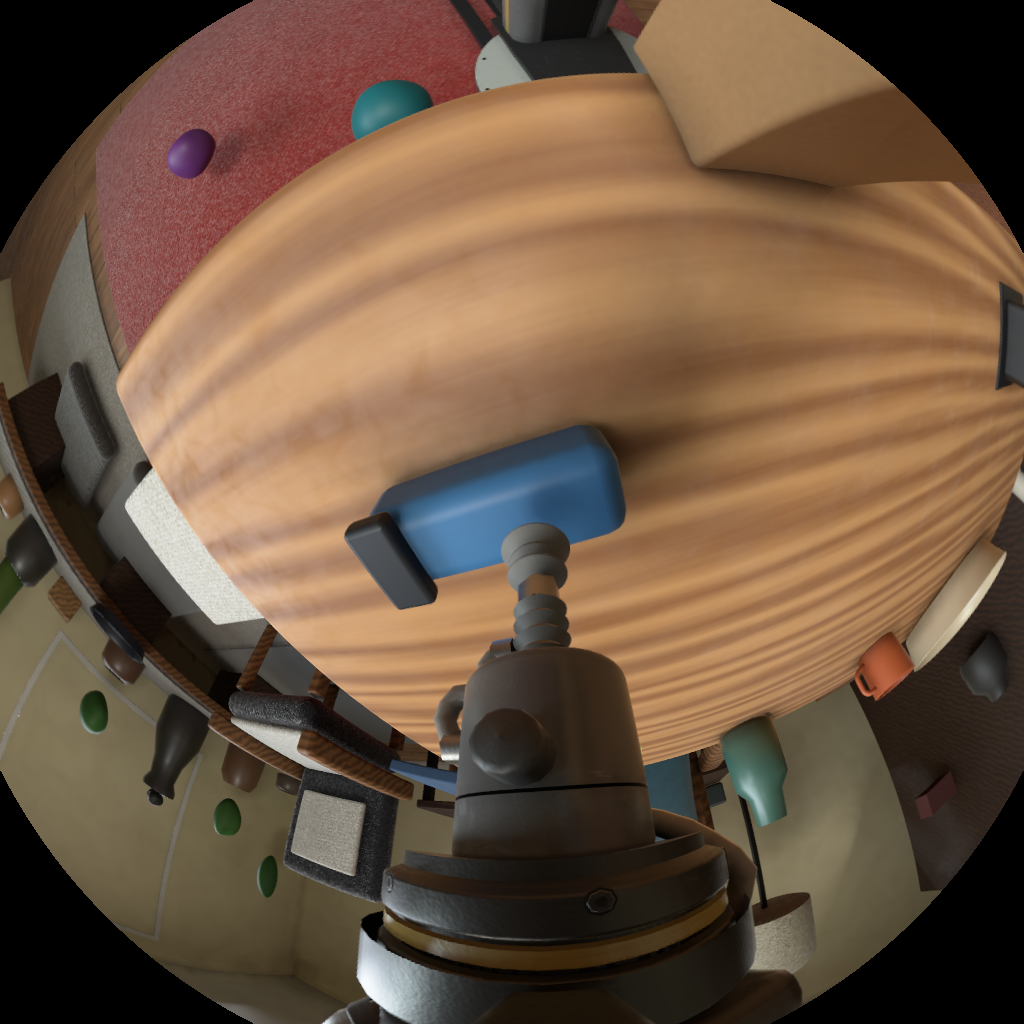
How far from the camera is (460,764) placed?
56 mm

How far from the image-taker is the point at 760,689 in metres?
0.384

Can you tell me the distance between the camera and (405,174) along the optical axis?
0.101m

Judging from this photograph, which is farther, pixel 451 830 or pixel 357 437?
pixel 451 830

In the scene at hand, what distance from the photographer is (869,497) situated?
19.6 centimetres

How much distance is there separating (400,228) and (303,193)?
65 mm

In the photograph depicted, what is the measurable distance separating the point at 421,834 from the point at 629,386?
378.5cm

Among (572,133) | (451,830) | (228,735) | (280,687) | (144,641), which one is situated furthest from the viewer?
(451,830)

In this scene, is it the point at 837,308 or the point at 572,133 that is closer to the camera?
the point at 572,133

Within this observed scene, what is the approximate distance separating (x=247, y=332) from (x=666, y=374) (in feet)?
0.772

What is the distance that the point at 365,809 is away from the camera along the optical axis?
1.087m

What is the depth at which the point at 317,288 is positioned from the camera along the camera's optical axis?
131 millimetres

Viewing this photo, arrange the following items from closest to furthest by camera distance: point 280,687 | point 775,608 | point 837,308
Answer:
point 837,308 < point 775,608 < point 280,687

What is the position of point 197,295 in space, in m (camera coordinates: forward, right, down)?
(0.118, -0.194, -0.133)

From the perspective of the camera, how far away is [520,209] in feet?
0.377

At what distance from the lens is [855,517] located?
0.684ft

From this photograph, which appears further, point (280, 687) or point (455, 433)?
point (280, 687)

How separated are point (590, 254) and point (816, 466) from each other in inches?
8.42

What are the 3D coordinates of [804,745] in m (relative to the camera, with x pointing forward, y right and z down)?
(1.691, 2.490, 1.988)

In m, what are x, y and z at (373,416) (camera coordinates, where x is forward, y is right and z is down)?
(0.172, -0.075, -0.052)

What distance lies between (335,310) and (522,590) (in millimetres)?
160

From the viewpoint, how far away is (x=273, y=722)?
100.7 cm

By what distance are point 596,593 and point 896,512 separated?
0.361 m
